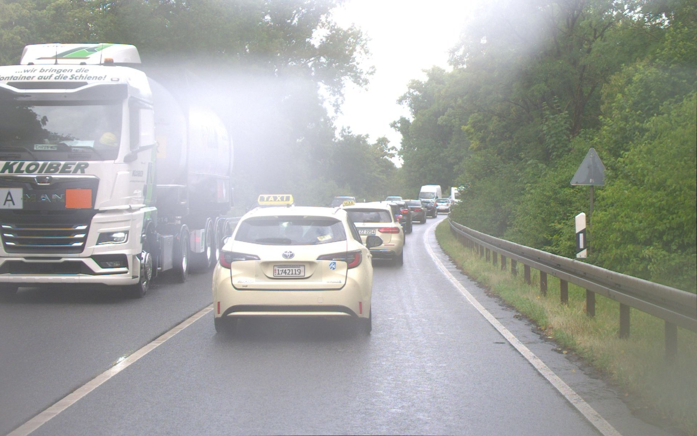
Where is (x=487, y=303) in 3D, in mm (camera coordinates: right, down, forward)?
(2124, 1334, 18685)

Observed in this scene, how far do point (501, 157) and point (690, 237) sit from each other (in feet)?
167

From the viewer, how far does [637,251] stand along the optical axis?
19200mm

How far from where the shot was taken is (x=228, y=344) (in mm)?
12972

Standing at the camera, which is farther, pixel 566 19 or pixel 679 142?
pixel 566 19

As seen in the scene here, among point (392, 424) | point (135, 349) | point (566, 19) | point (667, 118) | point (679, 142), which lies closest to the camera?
point (392, 424)

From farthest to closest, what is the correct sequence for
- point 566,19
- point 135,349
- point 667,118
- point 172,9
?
point 172,9 > point 566,19 > point 667,118 > point 135,349

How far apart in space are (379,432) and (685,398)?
2.33m

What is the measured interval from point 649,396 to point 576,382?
3.39 feet

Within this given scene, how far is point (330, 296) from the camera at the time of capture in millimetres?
12747

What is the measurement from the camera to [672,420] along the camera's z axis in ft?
28.1

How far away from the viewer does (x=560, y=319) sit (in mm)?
15050

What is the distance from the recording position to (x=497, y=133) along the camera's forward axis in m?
70.7

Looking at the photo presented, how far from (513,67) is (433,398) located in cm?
3320

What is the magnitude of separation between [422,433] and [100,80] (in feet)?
39.9

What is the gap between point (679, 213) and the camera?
18.4m

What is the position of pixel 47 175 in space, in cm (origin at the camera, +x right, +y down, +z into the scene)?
(-449, -57, 1873)

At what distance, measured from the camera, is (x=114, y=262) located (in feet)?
61.4

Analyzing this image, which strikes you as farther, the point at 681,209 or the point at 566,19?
the point at 566,19

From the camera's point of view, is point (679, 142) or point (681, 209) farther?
point (679, 142)

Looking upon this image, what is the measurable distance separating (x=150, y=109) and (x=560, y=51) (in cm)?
3017

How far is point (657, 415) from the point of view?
28.9 ft

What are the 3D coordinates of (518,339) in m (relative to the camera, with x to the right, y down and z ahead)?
(1.90, 1.38, 13.70)
